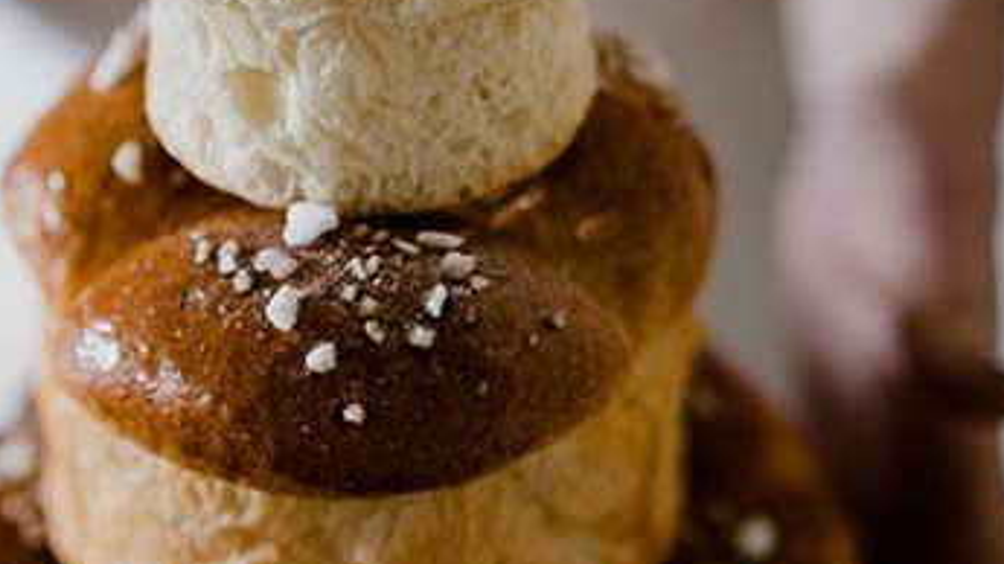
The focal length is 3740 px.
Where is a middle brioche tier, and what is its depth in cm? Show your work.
Position in the image: (359, 408)
Endpoints: (45, 431), (685, 385)
Apparent size = sqrt((685 - 45)**2 + (431 - 385)**2) = 642 px
Actual size ~ 11.6 cm
Distance = focal length * actual size / apparent size = 3740 * 11.6 / 642 = 67.6 cm
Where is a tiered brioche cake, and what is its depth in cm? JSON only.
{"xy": [362, 510], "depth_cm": 67.1}
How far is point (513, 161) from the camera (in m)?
0.663
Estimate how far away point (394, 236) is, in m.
0.653
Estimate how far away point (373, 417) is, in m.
0.638
